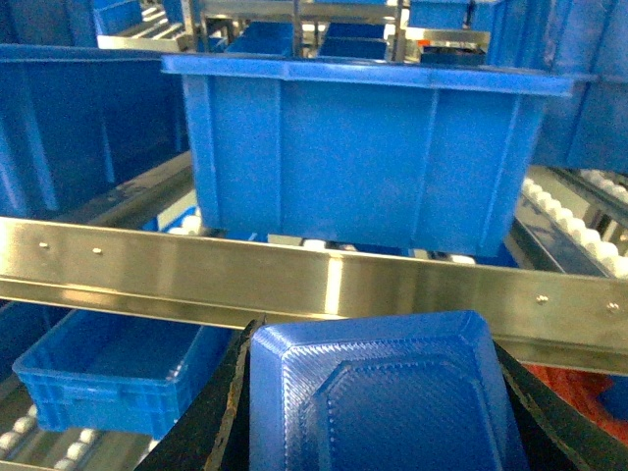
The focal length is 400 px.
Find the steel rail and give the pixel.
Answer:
(324, 280)

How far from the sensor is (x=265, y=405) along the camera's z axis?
68 mm

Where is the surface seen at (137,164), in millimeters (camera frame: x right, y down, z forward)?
(-253, -111, 542)

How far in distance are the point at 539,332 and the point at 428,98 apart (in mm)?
230

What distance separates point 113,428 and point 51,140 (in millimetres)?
587

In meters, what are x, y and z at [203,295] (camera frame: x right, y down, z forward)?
(-0.114, 0.049, 0.381)

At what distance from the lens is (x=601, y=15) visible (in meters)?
0.641

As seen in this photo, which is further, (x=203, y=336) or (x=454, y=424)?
(x=203, y=336)

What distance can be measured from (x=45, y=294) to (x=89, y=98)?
22.5 cm

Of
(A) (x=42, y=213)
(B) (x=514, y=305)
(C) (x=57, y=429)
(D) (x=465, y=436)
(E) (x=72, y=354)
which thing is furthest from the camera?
(E) (x=72, y=354)

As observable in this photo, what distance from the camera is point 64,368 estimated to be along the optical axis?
82.7 cm

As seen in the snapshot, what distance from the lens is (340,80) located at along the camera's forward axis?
0.319 metres

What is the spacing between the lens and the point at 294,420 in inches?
2.52

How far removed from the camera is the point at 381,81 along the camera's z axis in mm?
317

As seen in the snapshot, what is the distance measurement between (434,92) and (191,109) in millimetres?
212

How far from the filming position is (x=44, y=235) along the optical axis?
37.5 cm

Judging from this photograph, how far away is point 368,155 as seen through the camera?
0.358 meters

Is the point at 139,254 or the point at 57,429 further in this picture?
the point at 57,429
